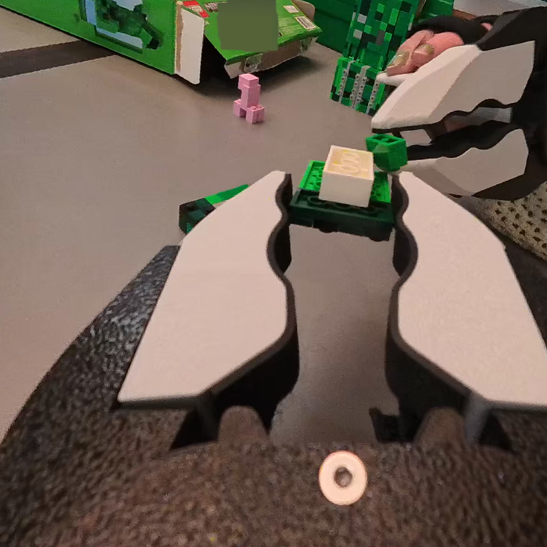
Does the gap between the lens and the built green model located at (377, 30) exceed 22 inches? Format: JSON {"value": false}
Looking at this photo, is the small green brick located at (385, 147) farther from the camera than the grey table located at (73, 192)? Format: JSON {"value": false}
Tell me the distance from the viewpoint to the white brick located at (347, 174). (Unit: inches) Format: JSON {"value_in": 4.6}
Depth reading at the dark green base plate located at (339, 215), in inches? Format: JSON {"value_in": 4.6}
Compute the depth of pixel (159, 190) in camera coordinates. (Unit: inches) Format: JSON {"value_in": 10.6}
how far is it pixel (449, 162) to the built green model located at (377, 30)
(Unit: inches) Format: JSON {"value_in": 12.3}
What distance separates pixel (345, 9) from the camera, in inches? Format: JSON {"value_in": 21.3}
